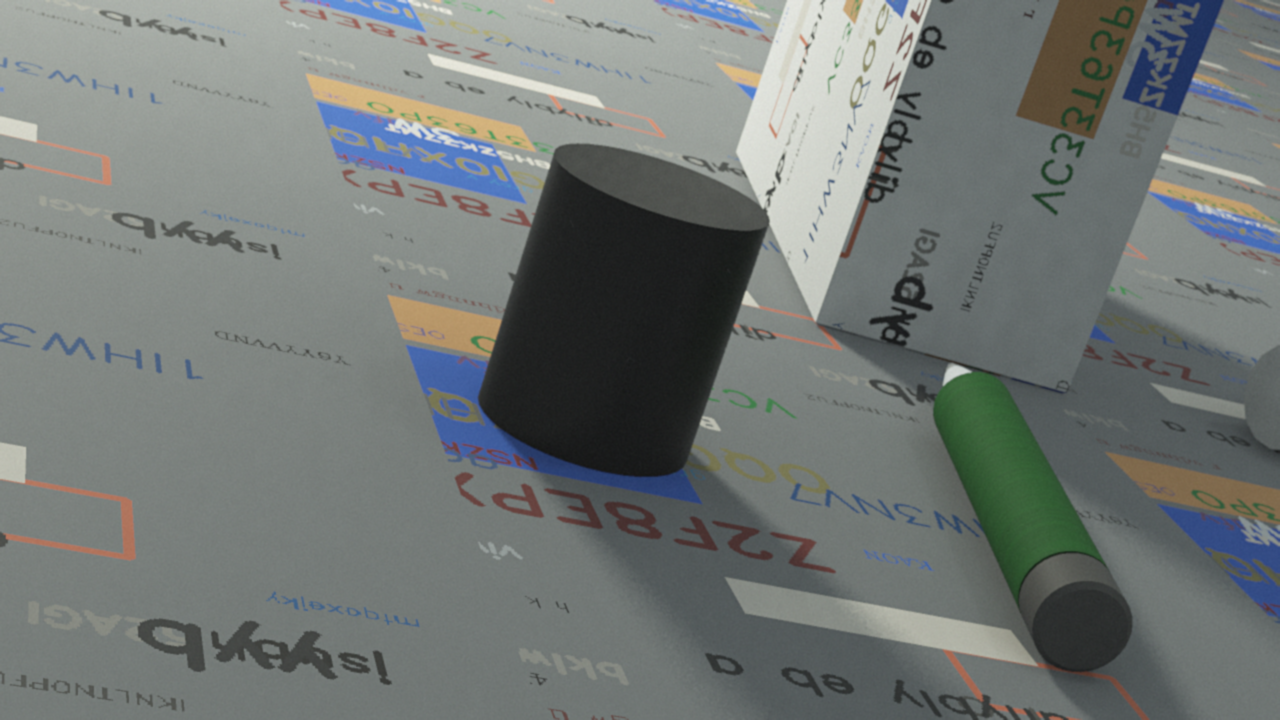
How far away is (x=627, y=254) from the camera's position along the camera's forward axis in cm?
36.7

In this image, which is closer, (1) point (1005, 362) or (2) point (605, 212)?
(2) point (605, 212)

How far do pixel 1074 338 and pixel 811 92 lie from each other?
0.336 ft

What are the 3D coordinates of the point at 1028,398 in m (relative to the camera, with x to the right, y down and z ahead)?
(0.087, 0.009, 0.503)

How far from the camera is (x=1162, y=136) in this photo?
495 millimetres

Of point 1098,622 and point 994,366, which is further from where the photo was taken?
point 994,366

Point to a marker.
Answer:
(1031, 525)

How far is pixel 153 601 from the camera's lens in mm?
288

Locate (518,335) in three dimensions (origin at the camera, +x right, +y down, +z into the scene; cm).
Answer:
(-2.1, -0.4, 38.1)

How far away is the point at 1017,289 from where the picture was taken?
50.5cm

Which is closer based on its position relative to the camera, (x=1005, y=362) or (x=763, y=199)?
(x=1005, y=362)

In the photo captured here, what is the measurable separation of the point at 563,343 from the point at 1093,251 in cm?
17.3

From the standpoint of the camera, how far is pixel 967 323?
50.7 centimetres

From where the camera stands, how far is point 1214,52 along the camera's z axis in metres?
1.30

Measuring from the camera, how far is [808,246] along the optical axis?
0.53m

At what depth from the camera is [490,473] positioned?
0.36 meters

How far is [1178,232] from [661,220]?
418 mm

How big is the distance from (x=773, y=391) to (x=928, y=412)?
0.04 metres
